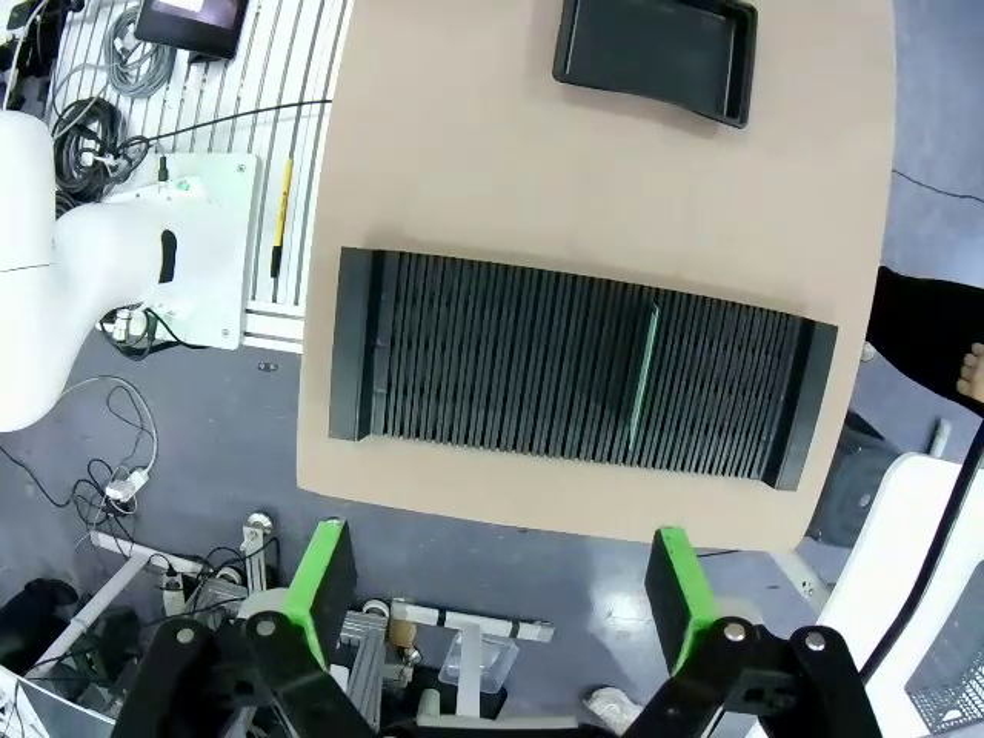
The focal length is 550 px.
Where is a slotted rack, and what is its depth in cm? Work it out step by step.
Location: (477, 371)
Opposite edges: (569, 458), (590, 278)
Apparent size = sqrt((590 - 569)**2 + (458 - 278)**2) = 181 px
Actual size ~ 17.5 cm
Distance = focal length * actual size / apparent size = 550 * 17.5 / 181 = 53.2 cm
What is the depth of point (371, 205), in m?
0.494
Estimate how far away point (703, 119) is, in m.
0.467
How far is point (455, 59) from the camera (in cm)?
45.7
